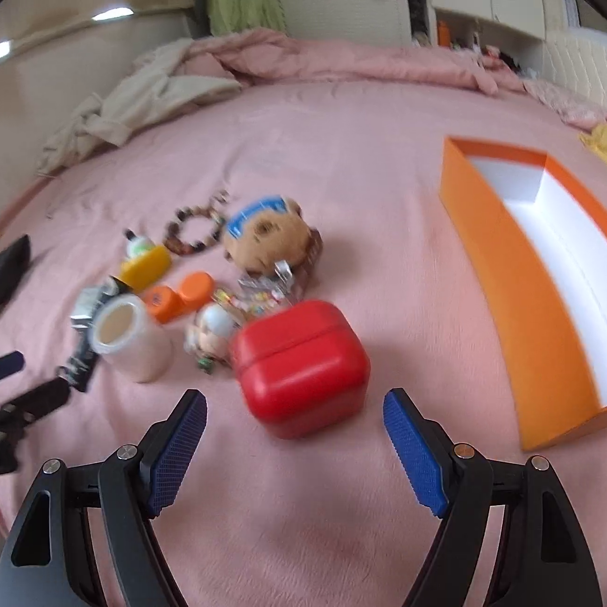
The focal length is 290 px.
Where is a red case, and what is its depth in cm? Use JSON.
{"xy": [301, 365], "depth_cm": 10.6}
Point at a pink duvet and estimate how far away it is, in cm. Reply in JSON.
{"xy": [319, 519], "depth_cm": 10.8}
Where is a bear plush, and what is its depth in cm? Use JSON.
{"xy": [267, 232], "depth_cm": 16.2}
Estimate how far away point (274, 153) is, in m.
0.335
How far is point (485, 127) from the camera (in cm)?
35.0
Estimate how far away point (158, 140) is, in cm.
53.0
